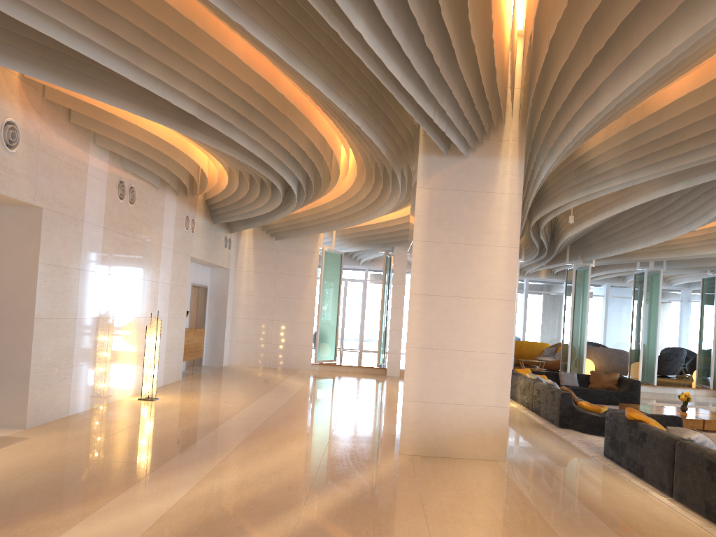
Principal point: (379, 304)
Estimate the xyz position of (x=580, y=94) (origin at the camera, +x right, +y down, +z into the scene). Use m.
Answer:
(1.81, -1.89, 5.59)

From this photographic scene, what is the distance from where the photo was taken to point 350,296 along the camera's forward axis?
2453 cm

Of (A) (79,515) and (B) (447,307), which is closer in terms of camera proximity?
(A) (79,515)

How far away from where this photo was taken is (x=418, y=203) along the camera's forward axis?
7.28 metres

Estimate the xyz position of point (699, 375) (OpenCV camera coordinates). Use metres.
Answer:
(9.25, 2.07, 17.93)

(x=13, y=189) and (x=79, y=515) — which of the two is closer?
(x=79, y=515)

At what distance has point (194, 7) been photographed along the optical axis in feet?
16.9

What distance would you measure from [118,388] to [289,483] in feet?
17.3

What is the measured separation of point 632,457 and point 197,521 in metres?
4.79

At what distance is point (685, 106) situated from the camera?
6.19 metres

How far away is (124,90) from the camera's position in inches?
245

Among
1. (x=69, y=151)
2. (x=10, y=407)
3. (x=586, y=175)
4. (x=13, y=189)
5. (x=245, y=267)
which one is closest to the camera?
(x=13, y=189)

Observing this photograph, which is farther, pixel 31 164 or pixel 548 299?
pixel 548 299

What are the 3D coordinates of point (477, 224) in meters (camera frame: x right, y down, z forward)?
(1.15, -0.93, 7.27)

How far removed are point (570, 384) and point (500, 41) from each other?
9425 mm

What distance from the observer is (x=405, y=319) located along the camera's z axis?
25.3 ft

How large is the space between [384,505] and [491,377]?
2.53 m

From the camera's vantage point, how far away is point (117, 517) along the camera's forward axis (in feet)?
14.8

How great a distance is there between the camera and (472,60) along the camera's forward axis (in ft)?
19.2

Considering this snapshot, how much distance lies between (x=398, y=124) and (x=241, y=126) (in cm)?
178

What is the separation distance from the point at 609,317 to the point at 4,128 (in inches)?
882

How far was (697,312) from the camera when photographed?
77.9 feet

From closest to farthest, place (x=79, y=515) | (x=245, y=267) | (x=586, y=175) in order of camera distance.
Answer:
(x=79, y=515) < (x=586, y=175) < (x=245, y=267)
